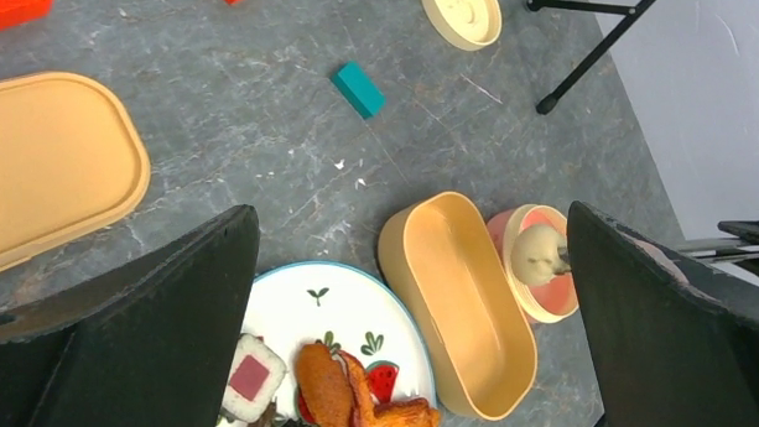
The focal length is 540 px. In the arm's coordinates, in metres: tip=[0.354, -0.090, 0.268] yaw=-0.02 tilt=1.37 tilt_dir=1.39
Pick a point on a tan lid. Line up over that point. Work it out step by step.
Tan lid: pixel (16, 162)
Where the gripper would land: (161, 313)
Gap right in the image ≈ -0.096 m
Gap up in the image ≈ 0.074 m
Image right, in the arm's axes = (cos(yaw), sin(yaw)) = (cos(-0.02), sin(-0.02)) = (1.000, -0.020)
Image up, in the arm's axes = (-sin(yaw), cos(yaw)) = (0.020, 1.000)
Move = gap right × image right + gap up × image up = -0.096 × (1.000, -0.020) + 0.074 × (0.020, 1.000) = (-0.095, 0.076) m
New position = tip + move = (0.354, -0.090) + (-0.095, 0.076) = (0.259, -0.014) m
Length of the move = √((-0.095)² + 0.076²) = 0.122 m
Lined up to begin with (within 0.02 m)? 0.122 ≥ 0.02, so no
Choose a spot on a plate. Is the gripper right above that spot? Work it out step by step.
Plate: pixel (315, 300)
Where the gripper would land: (161, 313)
Gap right in the image ≈ 0.104 m
Gap up in the image ≈ 0.018 m
Image right, in the arm's axes = (cos(yaw), sin(yaw)) = (cos(-0.02), sin(-0.02)) = (1.000, -0.020)
Image up, in the arm's axes = (-sin(yaw), cos(yaw)) = (0.020, 1.000)
Move = gap right × image right + gap up × image up = 0.104 × (1.000, -0.020) + 0.018 × (0.020, 1.000) = (0.104, 0.016) m
New position = tip + move = (0.354, -0.090) + (0.104, 0.016) = (0.458, -0.074) m
Length of the move = √(0.104² + 0.016²) = 0.105 m
Lined up (within 0.02 m)? 0.105 ≥ 0.02, so no
